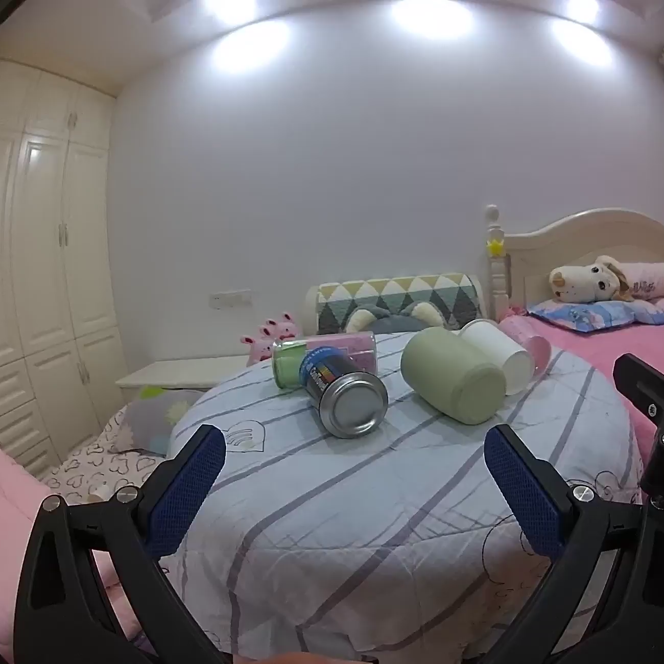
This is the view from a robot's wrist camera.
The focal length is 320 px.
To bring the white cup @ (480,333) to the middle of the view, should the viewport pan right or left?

right

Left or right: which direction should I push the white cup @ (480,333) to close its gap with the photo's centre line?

left

